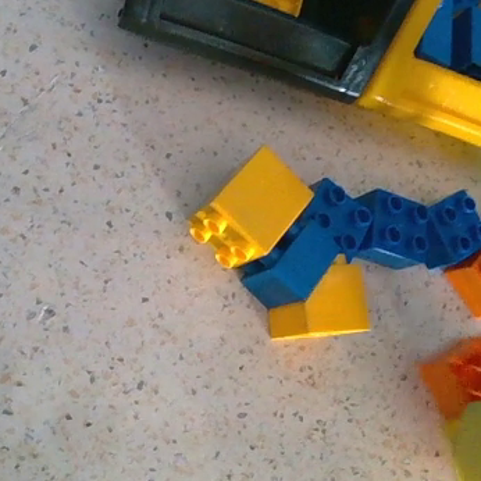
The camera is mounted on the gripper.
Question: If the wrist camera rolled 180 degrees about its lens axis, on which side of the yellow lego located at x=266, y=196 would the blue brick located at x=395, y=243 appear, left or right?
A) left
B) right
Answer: A

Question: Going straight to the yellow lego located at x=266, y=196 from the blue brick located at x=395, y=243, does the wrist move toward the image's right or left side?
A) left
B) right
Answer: A

